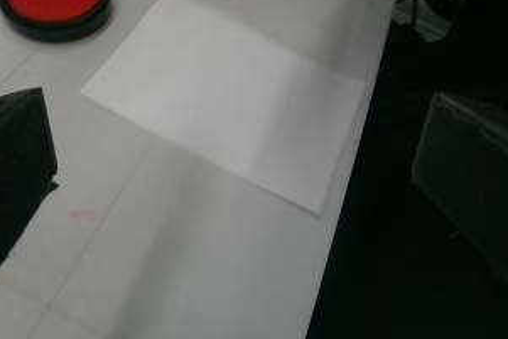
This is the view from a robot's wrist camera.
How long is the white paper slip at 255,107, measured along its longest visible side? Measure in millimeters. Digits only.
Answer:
150
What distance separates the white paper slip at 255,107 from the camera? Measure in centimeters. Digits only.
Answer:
22.3
